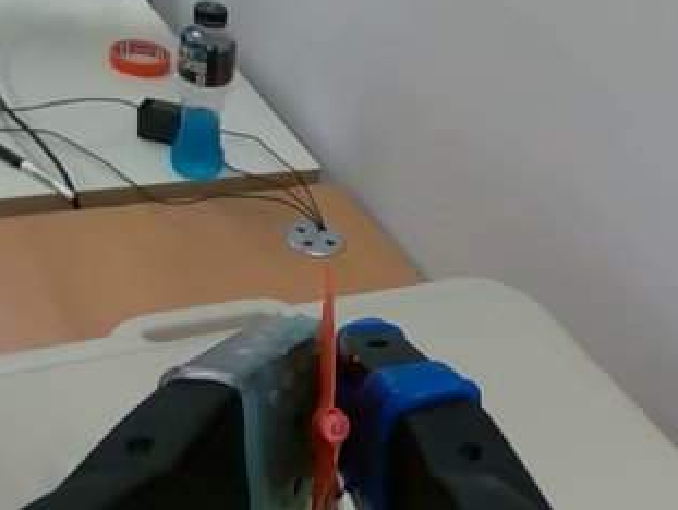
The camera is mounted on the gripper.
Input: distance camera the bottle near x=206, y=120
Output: 114.9 centimeters
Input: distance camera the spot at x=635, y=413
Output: 62.1 centimeters
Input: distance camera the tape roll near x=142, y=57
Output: 139.5 centimeters
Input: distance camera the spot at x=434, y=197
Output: 104.8 centimeters
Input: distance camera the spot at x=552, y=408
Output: 61.1 centimeters
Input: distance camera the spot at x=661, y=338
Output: 76.9 centimeters
